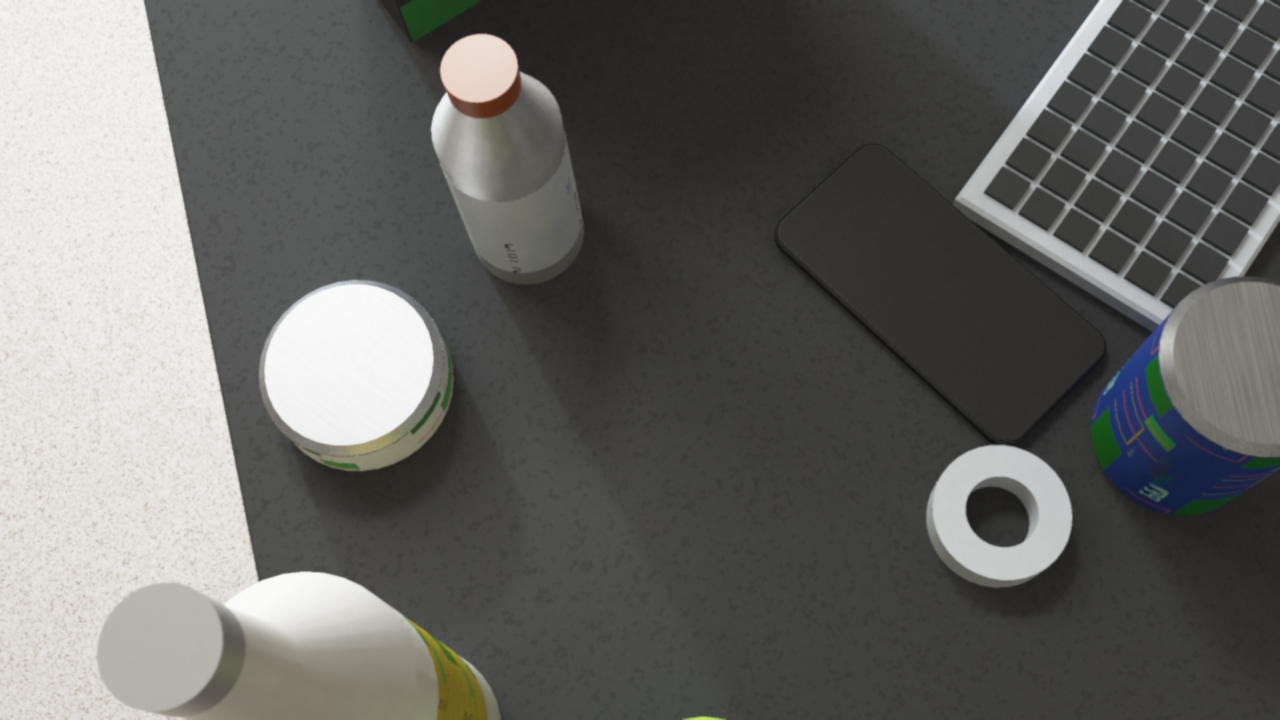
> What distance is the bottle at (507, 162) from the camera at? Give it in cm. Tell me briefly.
The camera is 56.7 cm from the bottle at (507, 162).
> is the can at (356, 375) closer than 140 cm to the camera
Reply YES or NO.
YES
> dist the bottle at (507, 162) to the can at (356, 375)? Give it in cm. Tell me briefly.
Best guess: 13.1 cm.
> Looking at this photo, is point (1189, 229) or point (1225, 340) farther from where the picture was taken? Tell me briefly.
I think point (1189, 229).
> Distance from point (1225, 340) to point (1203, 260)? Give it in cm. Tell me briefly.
Looks like 12.2 cm.
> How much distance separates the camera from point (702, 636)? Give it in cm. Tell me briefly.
Looks like 61.8 cm.
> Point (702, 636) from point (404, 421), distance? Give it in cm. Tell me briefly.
roughly 16.4 cm
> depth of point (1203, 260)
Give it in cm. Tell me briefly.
I'd say 64.7 cm.
